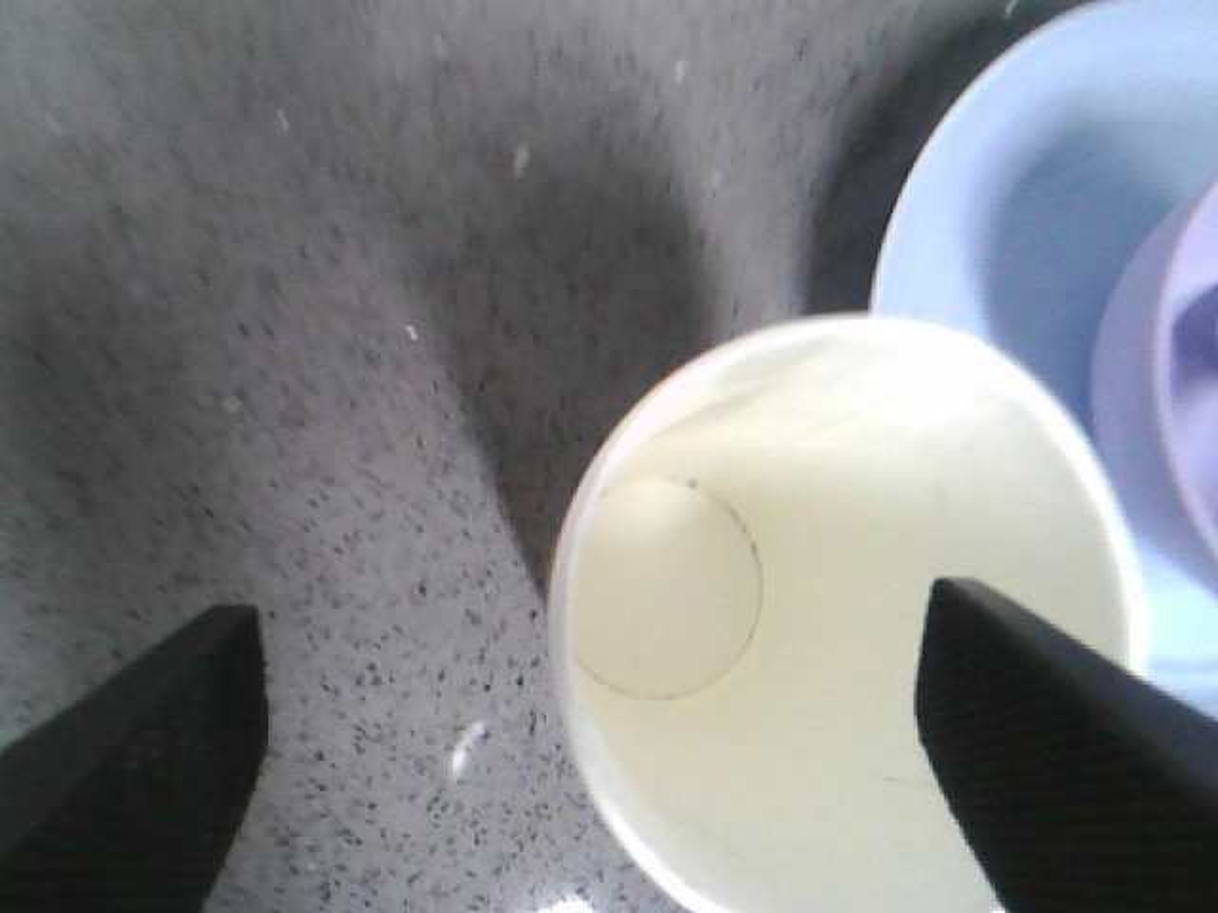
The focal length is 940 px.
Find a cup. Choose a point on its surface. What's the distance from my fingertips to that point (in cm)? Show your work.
Where the fingertips would meet: pixel (590, 648), depth ≈ 12.0 cm
Cup: pixel (758, 533), depth ≈ 24.9 cm
Ahead = object depth − fingertip depth = 24.9 − 12.0 = 12.9 cm
Right of the fingertips ≈ 4.5 cm
Down from the fingertips ≈ 0.2 cm
Straight-line distance = √(ahead² + right² + down²) = √(12.9² + 4.5² + 0.2²) = 13.7 cm
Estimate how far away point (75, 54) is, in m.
0.250
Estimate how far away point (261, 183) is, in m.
0.253
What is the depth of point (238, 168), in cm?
25.3
